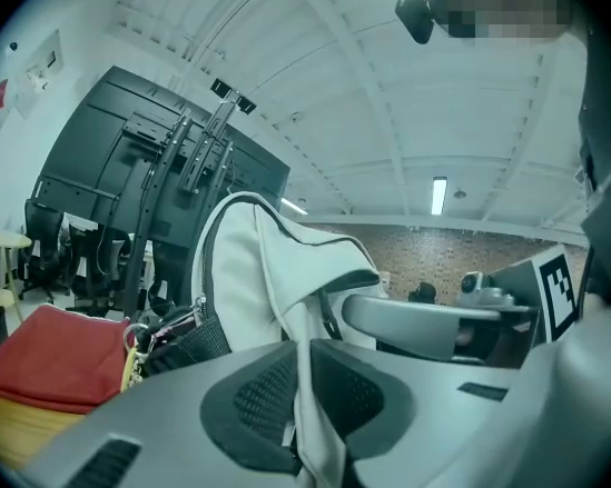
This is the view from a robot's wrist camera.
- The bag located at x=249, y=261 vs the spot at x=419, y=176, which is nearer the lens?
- Pretty sure it's the bag located at x=249, y=261.
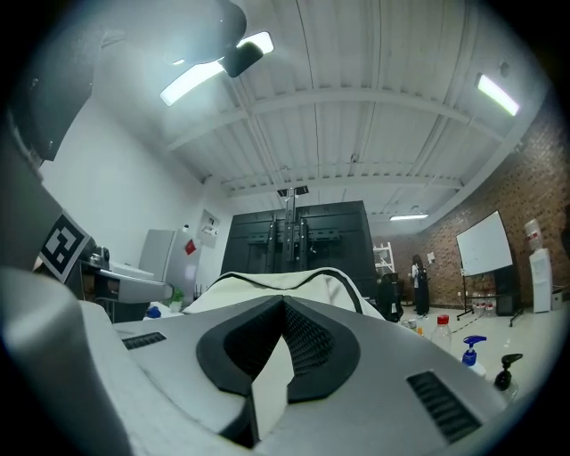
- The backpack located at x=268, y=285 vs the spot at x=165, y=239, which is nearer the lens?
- Pretty sure it's the backpack located at x=268, y=285.
